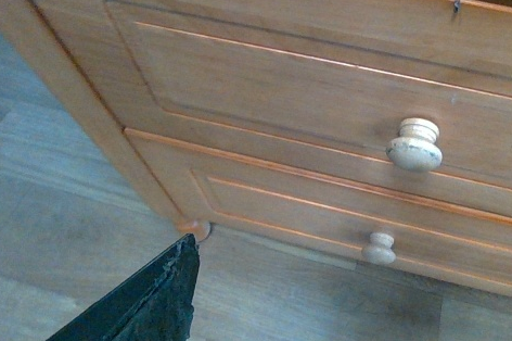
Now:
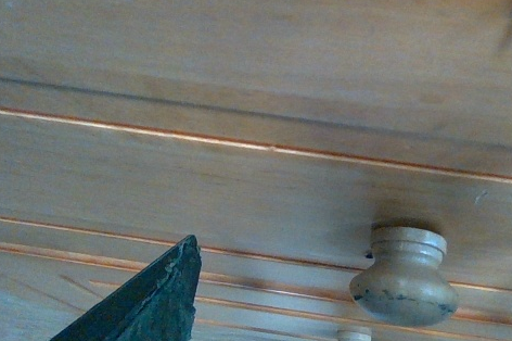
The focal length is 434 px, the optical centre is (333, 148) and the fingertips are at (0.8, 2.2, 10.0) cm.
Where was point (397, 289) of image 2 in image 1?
[410, 142]
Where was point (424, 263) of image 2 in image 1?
[427, 137]
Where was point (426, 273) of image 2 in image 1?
[425, 138]
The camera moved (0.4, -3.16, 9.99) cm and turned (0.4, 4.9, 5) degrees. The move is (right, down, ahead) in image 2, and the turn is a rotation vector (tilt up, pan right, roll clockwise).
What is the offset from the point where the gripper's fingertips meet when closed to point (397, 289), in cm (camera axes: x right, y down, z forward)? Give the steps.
Same point in image 1: (410, 142)
Lens distortion: small
With the camera's turn undone = (410, 142) rotated by (-0.4, -4.9, -5) degrees = (372, 140)
Disparity in y = 140 - 289 = -149 px
Pixels from centre = 140 - 148 = -8 px
Depth = (focal length * move down - pixels from centre * move ahead) / disparity = (434 * (-3.16) - (-8) * 9.99) / (-149) = (-1371.44 - (-79.92)) / (-149) = -1291.52 / (-149) = 8.7 cm
Right of the camera = (x - centre x) * depth / focal length = (397 - 333) * 8.7 / 434 = 1.3 cm
Down from the camera = (y - centre y) * depth / focal length = (289 - 148) * 8.7 / 434 = 2.8 cm
From the fingertips = (right, down, depth) - fingertips = (1.3, 2.8, 8.7) - (0.8, 2.2, 10.0) = (0.5, 0.6, -1.3) cm
If I closed now, would that point be between the fingertips? yes
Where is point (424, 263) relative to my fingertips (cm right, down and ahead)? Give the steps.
Same point in image 1: (427, 137)
Lens distortion: small
With the camera's turn undone = (427, 137) rotated by (-0.4, -4.9, -5) degrees = (388, 134)
Disparity in y = 134 - 263 = -129 px
Pixels from centre = 134 - 148 = -14 px
Depth = (focal length * move down - pixels from centre * move ahead) / disparity = (434 * (-3.16) - (-14) * 9.99) / (-129) = (-1371.44 - (-139.86)) / (-129) = -1231.58 / (-129) = 9.5 cm
Right of the camera = (x - centre x) * depth / focal length = (424 - 333) * 9.5 / 434 = 2.0 cm
Down from the camera = (y - centre y) * depth / focal length = (263 - 148) * 9.5 / 434 = 2.5 cm
From the fingertips = (right, down, depth) - fingertips = (2.0, 2.5, 9.5) - (0.8, 2.2, 10.0) = (1.2, 0.3, -0.5) cm
If I closed now, would that point be between the fingertips? yes
